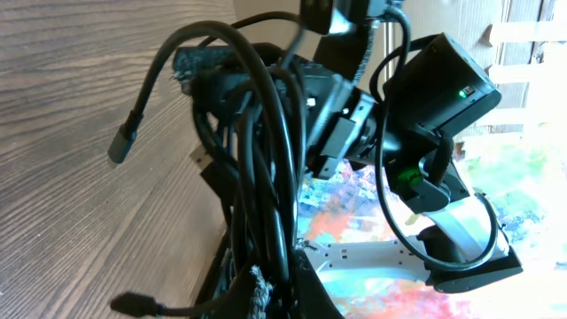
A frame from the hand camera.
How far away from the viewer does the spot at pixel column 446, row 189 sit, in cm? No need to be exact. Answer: Maybe 27 cm.
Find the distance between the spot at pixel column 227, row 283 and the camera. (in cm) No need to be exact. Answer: It's roughly 50 cm from the lens.
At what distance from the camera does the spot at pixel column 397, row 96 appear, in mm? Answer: Close to 231 mm.
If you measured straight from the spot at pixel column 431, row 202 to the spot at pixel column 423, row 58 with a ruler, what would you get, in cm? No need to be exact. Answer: Close to 13 cm.
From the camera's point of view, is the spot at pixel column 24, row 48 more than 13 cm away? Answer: Yes.
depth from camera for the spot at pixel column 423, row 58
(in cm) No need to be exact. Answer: Approximately 22 cm.
